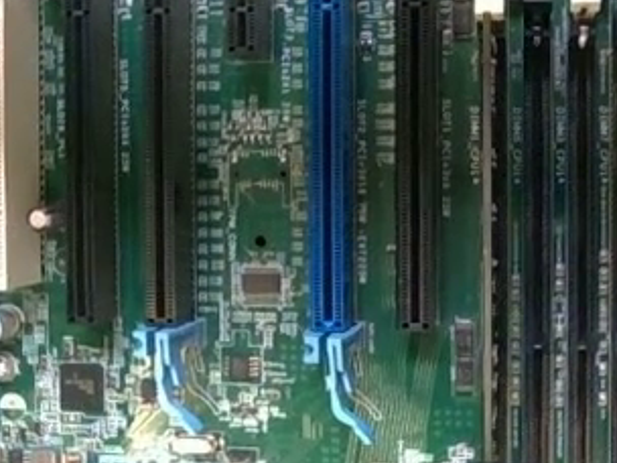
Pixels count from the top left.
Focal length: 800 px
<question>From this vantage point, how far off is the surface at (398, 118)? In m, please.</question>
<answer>0.184 m</answer>
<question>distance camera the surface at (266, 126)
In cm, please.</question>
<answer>20.1 cm</answer>
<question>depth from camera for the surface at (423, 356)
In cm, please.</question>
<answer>19.4 cm</answer>
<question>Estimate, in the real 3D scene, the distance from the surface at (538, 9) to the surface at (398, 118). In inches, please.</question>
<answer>1.6 in</answer>
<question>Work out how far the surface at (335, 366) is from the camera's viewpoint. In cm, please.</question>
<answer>18.5 cm</answer>
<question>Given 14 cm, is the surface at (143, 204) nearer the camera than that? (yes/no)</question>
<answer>no</answer>
